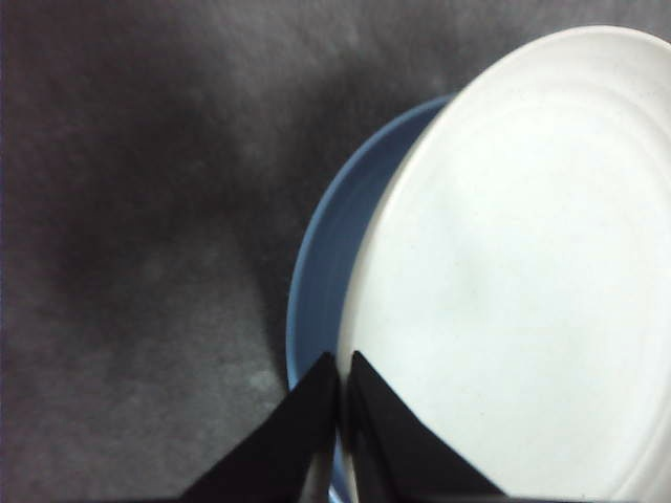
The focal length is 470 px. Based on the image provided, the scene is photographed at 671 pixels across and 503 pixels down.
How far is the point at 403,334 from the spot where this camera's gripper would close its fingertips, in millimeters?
21

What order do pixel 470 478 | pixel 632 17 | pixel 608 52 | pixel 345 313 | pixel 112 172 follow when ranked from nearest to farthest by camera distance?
pixel 470 478
pixel 345 313
pixel 608 52
pixel 112 172
pixel 632 17

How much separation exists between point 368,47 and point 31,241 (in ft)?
0.50

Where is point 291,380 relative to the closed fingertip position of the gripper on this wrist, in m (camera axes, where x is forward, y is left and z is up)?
(0.050, 0.020, -0.017)

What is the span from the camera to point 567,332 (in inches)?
6.75

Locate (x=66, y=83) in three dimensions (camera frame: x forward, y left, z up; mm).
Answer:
(168, 98, 60)

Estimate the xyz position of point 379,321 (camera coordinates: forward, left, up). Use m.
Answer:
(0.131, -0.010, -0.019)

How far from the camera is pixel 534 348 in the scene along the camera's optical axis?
6.45 inches

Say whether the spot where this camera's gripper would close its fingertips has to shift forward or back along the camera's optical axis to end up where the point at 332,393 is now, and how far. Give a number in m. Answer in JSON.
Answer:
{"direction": "back", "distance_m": 0.020}

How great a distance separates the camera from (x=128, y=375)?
0.17m

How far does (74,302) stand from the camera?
16.3cm

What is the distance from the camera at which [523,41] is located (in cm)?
24.2

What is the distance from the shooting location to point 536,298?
163 mm

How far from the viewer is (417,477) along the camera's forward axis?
71 mm

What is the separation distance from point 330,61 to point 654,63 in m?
0.12

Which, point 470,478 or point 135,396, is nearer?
point 470,478

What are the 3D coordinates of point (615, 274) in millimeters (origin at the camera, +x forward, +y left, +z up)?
(179, -102, -8)

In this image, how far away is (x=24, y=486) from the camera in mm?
152

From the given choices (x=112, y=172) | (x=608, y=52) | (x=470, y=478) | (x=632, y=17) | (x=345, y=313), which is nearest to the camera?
(x=470, y=478)

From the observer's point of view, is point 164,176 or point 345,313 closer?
point 345,313

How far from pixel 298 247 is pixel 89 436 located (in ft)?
0.32

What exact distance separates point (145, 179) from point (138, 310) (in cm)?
4.8

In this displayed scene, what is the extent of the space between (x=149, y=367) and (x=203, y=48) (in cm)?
12.2

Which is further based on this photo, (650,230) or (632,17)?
(632,17)

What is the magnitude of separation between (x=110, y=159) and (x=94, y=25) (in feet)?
0.16

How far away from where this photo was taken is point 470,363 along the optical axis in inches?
5.89

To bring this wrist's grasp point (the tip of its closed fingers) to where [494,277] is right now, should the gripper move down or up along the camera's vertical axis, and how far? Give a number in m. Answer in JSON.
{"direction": "up", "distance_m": 0.022}
